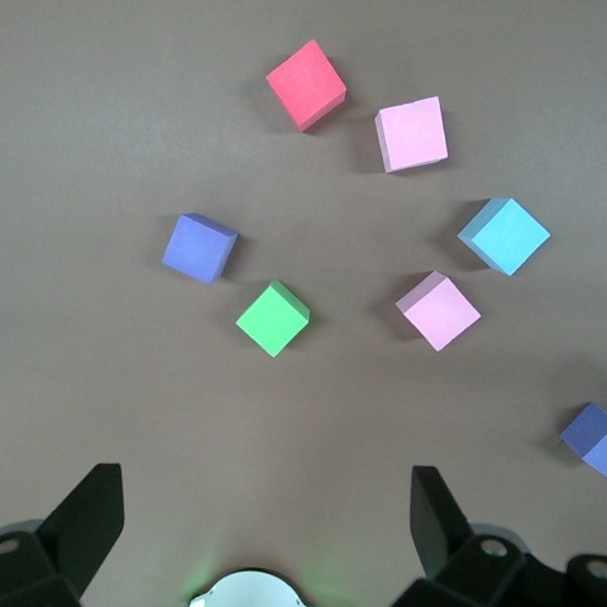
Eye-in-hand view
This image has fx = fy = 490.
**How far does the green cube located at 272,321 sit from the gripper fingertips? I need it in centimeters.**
About 39.7 centimeters.

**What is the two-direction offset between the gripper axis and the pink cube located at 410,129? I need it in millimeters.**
Move 127 millimeters right and 217 millimeters up.

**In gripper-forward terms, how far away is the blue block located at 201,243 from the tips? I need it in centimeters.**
Roughly 39.0 centimeters ahead of the tips.

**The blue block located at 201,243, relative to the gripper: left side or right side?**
Left!

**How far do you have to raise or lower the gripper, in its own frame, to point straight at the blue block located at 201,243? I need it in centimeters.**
Go 10.1 centimeters up.

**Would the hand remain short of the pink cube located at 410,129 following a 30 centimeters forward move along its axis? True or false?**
True

